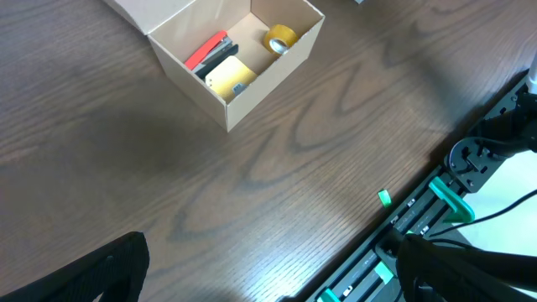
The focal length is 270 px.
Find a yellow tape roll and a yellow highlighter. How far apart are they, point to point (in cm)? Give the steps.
Yellow tape roll: at (280, 37), depth: about 41.1 cm
Yellow highlighter: at (230, 78), depth: about 42.4 cm
Gap across the image: about 9.8 cm
Depth gap = 42.4 - 41.1 = 1.3 cm
Total distance = sqrt(gap across the image^2 + depth gap^2) = sqrt(9.8^2 + 1.3^2) = 9.9 cm
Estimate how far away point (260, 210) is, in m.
0.389
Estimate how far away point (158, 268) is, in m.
0.355
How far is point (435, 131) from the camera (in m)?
0.457
